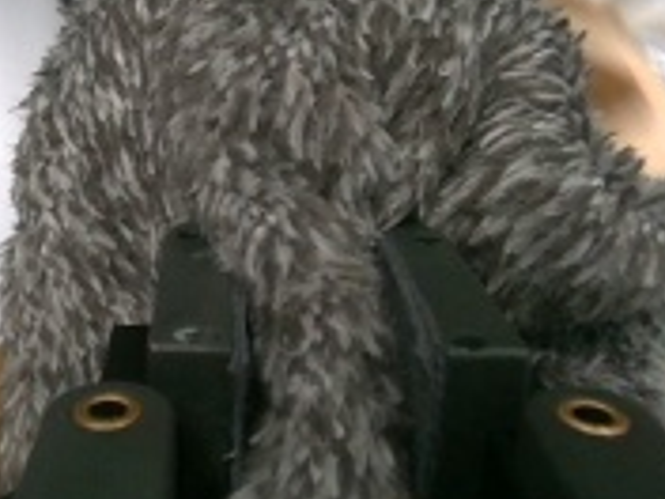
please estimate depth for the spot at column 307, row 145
9.4 centimetres.
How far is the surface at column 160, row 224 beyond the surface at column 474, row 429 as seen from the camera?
2.1 centimetres.
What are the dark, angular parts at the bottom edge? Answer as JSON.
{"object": "gripper jaws"}
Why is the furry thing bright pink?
It isn't pink; it's grey-brown.
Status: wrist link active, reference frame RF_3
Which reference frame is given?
RF_3
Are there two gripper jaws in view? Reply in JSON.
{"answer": "yes"}
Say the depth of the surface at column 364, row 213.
9.5 centimetres.
